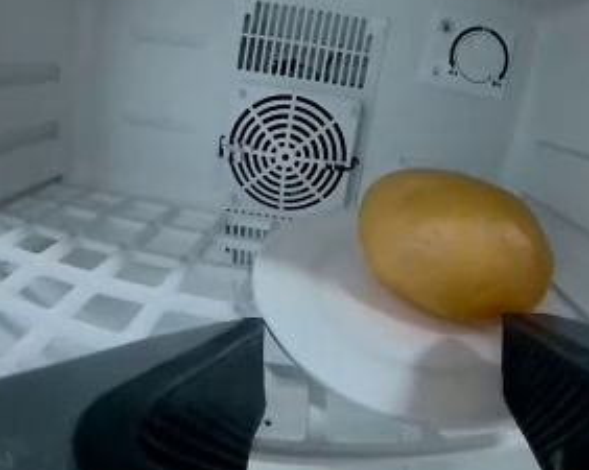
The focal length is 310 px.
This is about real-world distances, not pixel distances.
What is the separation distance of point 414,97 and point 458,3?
7.0 cm

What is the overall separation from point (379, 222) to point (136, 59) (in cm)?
19.1

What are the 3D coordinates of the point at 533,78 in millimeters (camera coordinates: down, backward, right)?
(-103, -153, 159)

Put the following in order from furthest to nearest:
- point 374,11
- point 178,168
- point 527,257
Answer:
point 178,168 > point 374,11 > point 527,257

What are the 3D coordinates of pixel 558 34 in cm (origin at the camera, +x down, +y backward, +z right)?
(-12.4, -12.5, 16.3)

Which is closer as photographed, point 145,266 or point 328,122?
point 145,266

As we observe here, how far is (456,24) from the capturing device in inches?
5.90

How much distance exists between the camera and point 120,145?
0.216m

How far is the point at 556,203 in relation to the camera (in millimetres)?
145

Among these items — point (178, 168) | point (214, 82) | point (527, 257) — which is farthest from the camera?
point (178, 168)

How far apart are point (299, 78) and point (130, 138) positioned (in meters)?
0.126

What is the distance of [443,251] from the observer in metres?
0.098

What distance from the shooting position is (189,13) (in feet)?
0.566

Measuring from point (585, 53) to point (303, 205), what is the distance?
0.204 metres

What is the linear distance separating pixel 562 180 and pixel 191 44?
0.248 m

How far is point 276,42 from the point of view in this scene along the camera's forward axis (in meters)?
0.174

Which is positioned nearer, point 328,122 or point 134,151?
point 328,122

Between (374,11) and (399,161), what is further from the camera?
(399,161)

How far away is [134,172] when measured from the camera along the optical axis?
222 millimetres

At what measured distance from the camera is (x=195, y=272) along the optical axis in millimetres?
159

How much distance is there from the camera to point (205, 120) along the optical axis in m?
0.200

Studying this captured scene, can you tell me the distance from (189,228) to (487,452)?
18.2cm

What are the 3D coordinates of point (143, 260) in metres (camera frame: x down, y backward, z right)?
(0.014, -0.161, -0.076)
